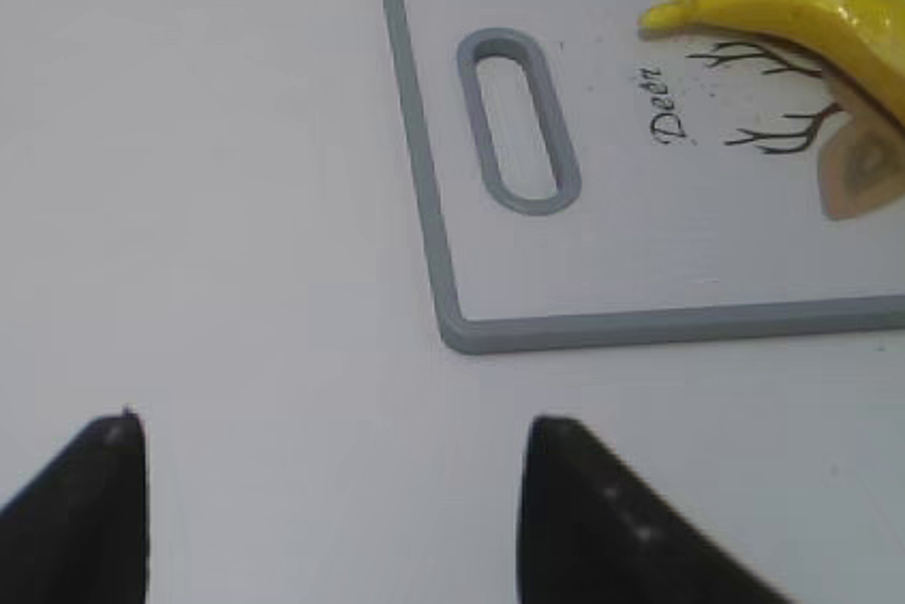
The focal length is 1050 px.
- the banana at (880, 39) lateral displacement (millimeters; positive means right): 232
